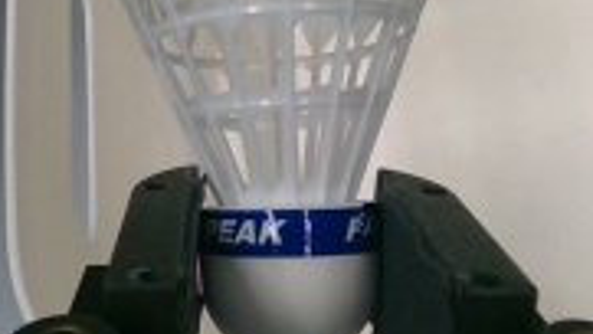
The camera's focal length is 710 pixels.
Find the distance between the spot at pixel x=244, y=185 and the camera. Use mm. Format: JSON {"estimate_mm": 91}
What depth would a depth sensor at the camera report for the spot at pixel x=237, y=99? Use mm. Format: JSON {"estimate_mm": 85}
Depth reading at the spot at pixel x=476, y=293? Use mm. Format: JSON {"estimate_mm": 73}
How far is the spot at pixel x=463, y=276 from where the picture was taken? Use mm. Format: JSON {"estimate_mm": 75}
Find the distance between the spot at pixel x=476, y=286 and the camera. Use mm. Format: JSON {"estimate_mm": 74}
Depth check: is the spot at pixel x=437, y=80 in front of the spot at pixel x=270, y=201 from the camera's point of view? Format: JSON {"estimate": false}
